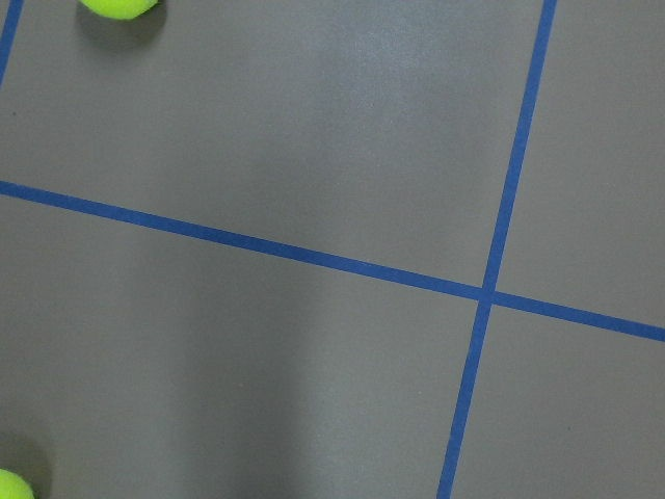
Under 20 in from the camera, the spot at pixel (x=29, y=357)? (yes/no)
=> yes
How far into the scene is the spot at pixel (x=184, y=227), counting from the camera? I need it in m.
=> about 0.364 m
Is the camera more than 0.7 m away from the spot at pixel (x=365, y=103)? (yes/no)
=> no
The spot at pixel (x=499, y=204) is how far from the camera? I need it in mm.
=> about 367 mm
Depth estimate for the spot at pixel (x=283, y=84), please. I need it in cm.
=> about 36.8 cm
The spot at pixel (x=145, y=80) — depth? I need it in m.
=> about 0.367 m
